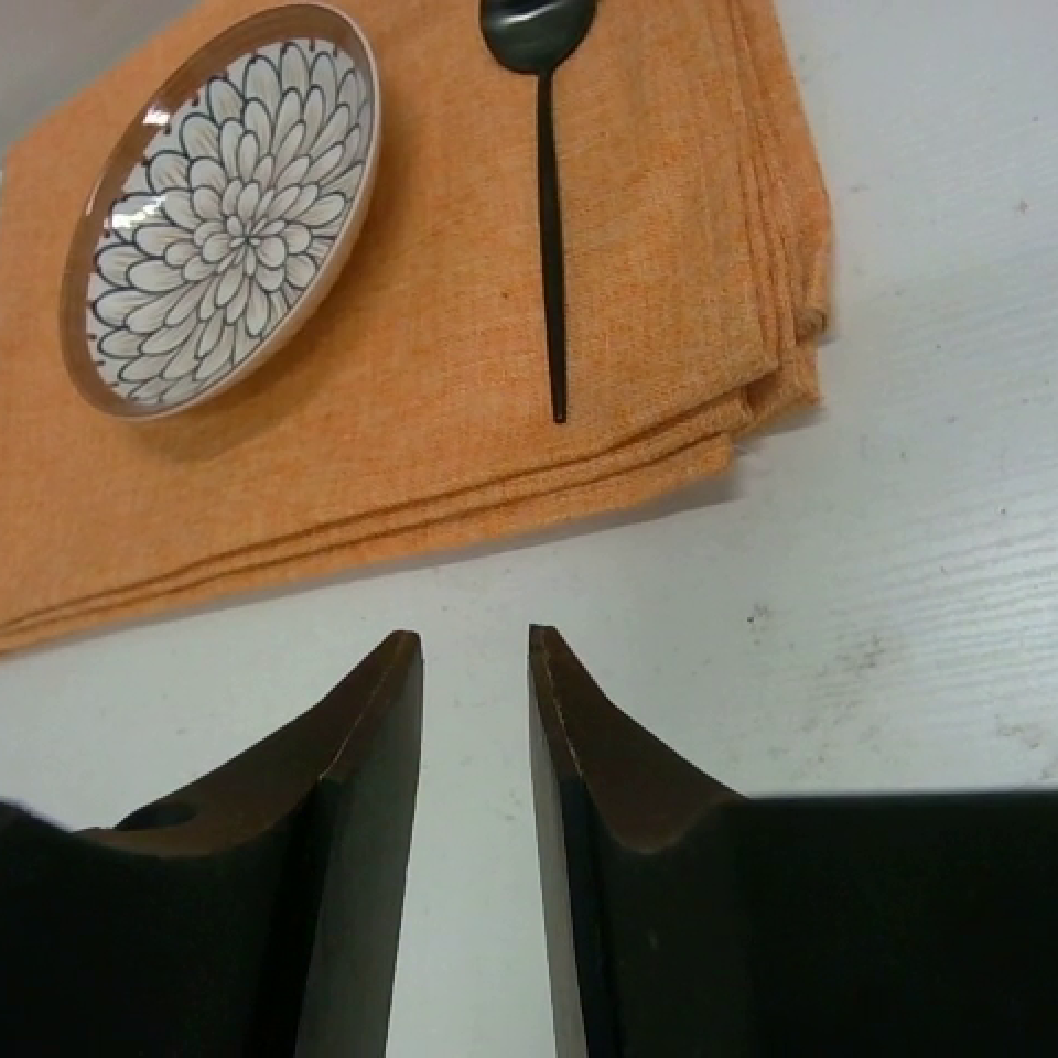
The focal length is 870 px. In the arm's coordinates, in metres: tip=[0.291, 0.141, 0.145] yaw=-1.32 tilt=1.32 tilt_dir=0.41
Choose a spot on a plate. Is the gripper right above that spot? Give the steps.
Plate: pixel (228, 203)
Going straight down, the gripper lands at: (724, 742)
Gap right in the picture ≈ -0.210 m
Gap up in the picture ≈ 0.277 m
Picture right, in the arm's axes = (cos(yaw), sin(yaw)) = (cos(-1.32), sin(-1.32)) = (0.248, -0.969)
Picture up, in the arm's axes = (-sin(yaw), cos(yaw)) = (0.969, 0.248)
Move = gap right × picture right + gap up × picture up = -0.210 × (0.248, -0.969) + 0.277 × (0.969, 0.248) = (0.216, 0.272) m
Goal = tip + move = (0.291, 0.141) + (0.216, 0.272) = (0.507, 0.413) m
Length of the move = √(0.216² + 0.272²) = 0.347 m
Lined up (within 0.02 m)? 0.347 ≥ 0.02, so no
